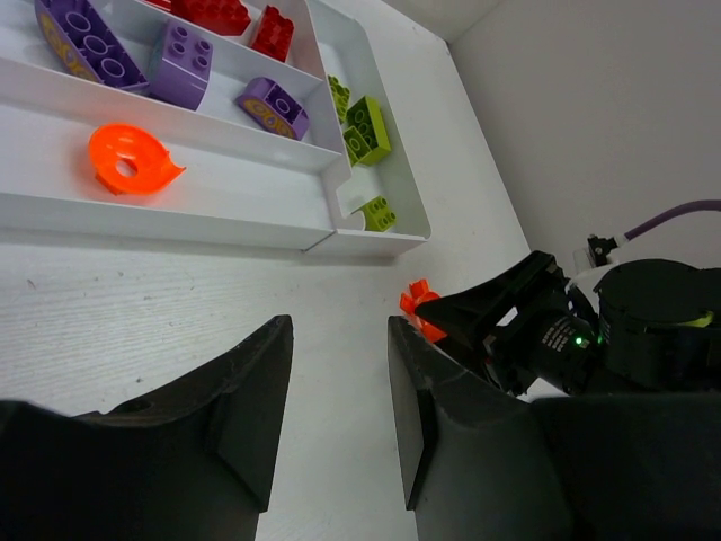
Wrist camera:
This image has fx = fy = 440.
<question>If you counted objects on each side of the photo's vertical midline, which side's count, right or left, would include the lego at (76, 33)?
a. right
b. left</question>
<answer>b</answer>
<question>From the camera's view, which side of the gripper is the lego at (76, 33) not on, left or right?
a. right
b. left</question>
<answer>a</answer>
